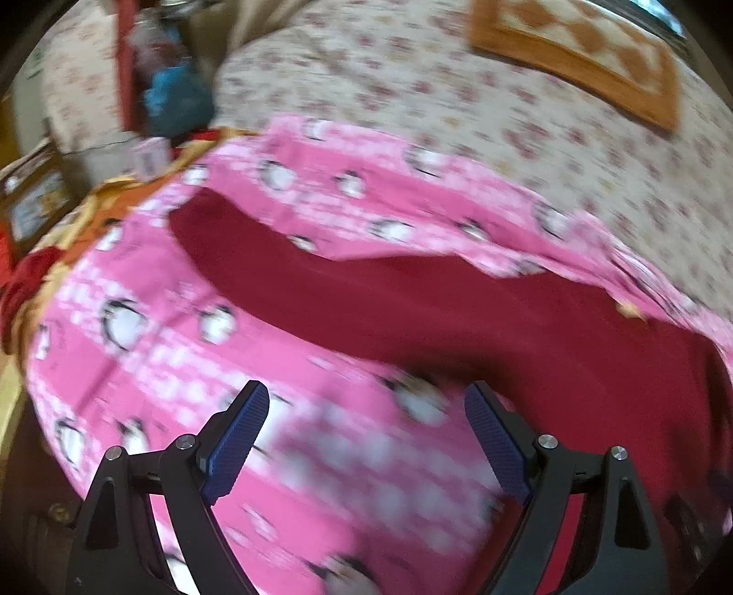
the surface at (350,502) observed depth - 0.137 m.
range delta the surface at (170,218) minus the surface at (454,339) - 0.045 m.
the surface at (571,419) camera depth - 0.146 m.
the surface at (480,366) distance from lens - 0.188 m.
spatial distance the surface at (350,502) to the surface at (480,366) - 0.127 m.
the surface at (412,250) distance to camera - 0.326 m.
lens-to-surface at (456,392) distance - 0.189 m.
